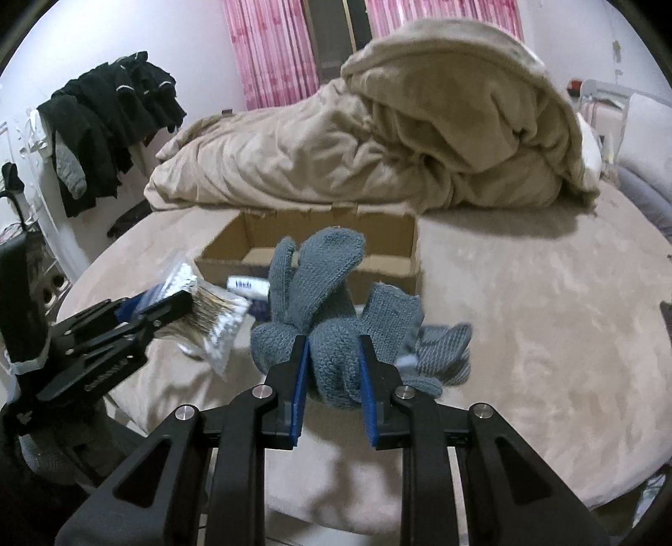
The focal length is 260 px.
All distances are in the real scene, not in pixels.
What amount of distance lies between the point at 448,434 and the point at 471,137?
15.62 inches

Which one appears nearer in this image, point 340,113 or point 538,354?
point 538,354

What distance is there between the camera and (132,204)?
1477mm

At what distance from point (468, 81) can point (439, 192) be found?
0.21 meters

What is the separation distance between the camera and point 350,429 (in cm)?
18.8

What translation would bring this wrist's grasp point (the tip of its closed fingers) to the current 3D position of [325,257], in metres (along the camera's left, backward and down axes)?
(0.004, -0.011, -0.046)

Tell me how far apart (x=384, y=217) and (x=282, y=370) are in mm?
264

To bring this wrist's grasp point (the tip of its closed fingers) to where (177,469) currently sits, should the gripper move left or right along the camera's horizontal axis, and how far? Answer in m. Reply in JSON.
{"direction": "left", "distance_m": 0.038}

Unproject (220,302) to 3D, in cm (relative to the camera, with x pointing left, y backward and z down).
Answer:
(8.8, -19.1, 2.1)

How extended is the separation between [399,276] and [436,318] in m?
0.08

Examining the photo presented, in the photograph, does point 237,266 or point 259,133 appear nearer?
point 237,266

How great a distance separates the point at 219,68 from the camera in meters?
1.95

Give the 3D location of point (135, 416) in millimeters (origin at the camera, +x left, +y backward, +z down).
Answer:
(226, -201, 161)

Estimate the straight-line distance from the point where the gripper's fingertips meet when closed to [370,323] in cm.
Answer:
2.2

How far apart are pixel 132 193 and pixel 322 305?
6.773ft

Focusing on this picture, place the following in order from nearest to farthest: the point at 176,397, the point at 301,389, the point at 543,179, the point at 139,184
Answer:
1. the point at 301,389
2. the point at 176,397
3. the point at 543,179
4. the point at 139,184

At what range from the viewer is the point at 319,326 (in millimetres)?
126

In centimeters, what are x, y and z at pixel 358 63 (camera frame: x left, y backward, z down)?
(-4.8, -34.6, -37.8)

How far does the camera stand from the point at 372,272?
226mm

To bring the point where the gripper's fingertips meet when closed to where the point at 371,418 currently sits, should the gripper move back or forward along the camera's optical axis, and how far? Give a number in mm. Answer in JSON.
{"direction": "back", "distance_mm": 59}

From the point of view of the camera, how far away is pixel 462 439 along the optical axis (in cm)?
6.0

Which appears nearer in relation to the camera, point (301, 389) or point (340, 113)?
point (301, 389)

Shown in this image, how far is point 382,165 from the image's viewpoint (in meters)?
0.43

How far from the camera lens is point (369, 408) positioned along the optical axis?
7.4 centimetres

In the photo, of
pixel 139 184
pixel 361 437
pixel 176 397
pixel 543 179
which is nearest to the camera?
pixel 361 437

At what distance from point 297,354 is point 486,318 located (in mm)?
231

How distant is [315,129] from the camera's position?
40.9 cm
